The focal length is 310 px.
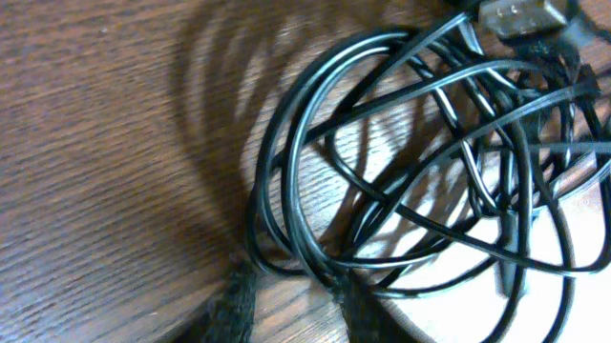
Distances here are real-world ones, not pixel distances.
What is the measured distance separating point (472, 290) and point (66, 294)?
0.166 metres

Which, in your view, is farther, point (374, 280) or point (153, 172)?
point (374, 280)

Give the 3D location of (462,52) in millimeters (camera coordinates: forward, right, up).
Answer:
(94, 48, 37)

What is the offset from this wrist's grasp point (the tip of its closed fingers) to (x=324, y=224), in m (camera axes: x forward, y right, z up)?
(0.012, 0.007, 0.016)

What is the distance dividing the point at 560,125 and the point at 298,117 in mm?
132

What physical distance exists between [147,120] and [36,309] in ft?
0.177

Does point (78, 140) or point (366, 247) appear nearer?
point (78, 140)

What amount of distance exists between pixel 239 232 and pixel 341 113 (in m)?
0.047

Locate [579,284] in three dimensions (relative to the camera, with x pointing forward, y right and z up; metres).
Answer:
(0.210, 0.187, -0.077)

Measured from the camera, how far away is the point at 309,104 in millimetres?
78

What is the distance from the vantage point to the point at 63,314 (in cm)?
7.9

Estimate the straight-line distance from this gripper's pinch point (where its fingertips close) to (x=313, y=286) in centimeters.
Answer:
1.8

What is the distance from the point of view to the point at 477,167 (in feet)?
0.387

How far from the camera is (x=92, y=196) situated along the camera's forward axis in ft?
0.248

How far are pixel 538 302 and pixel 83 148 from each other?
24.4 cm

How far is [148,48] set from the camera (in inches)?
2.91

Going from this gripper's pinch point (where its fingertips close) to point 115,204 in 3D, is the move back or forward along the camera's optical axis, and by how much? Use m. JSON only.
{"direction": "back", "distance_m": 0.017}

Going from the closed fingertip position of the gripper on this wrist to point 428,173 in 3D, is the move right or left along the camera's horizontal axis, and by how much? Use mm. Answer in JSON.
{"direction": "right", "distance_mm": 49}

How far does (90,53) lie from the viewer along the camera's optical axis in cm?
6.9

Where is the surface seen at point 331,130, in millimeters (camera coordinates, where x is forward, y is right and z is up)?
(92, 7, 12)

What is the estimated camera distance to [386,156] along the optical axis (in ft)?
0.368

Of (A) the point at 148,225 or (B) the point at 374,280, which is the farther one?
(B) the point at 374,280

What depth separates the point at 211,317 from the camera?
0.062 metres

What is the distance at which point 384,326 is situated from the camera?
0.200 ft

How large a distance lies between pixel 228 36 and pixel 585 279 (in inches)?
10.83
